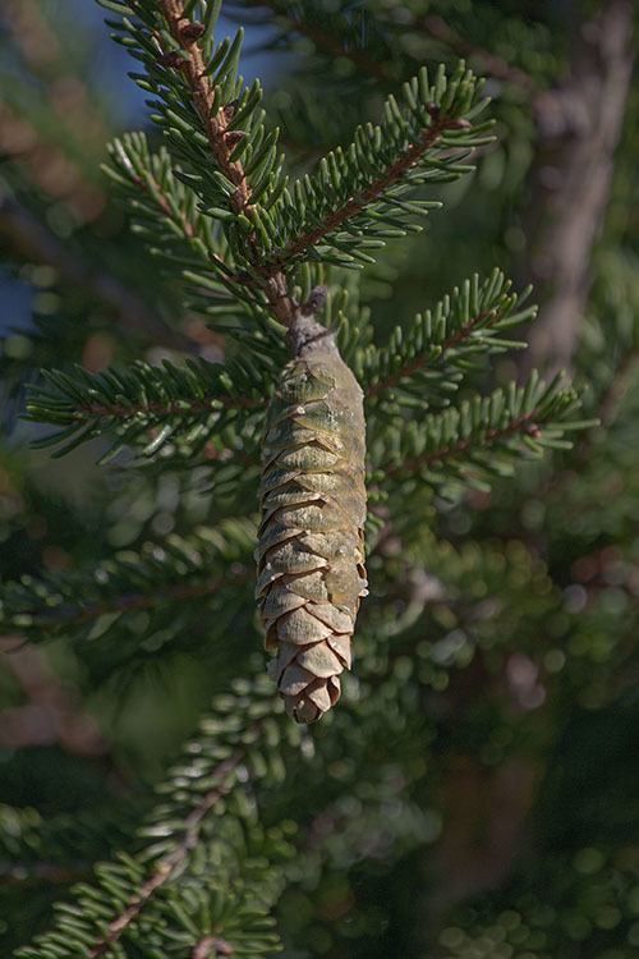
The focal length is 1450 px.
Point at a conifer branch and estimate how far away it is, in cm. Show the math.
Location: (478, 432)
Edge pixels: (371, 458), (578, 407)
Size in the image = sqrt((578 - 371)^2 + (458 - 407)^2) = 213 px
True size ≈ 6.6 cm
Depth = focal length * true size / size in the image = 1450 * 6.6 / 213 = 44.9 cm
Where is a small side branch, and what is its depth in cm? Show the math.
Location: (369, 191)
Edge pixels: (265, 270), (467, 122)
Size in the image = sqrt((467 - 265)^2 + (270 - 122)^2) = 250 px
True size ≈ 6.2 cm
Depth = focal length * true size / size in the image = 1450 * 6.2 / 250 = 36.0 cm
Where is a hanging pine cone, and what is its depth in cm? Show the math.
Location: (313, 519)
Edge pixels: (306, 719), (317, 324)
Size in the image = sqrt((317 - 306)^2 + (719 - 324)^2) = 395 px
True size ≈ 10.2 cm
Depth = focal length * true size / size in the image = 1450 * 10.2 / 395 = 37.4 cm
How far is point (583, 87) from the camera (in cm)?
58.0
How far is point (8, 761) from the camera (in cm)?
58.9
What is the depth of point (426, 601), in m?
0.514
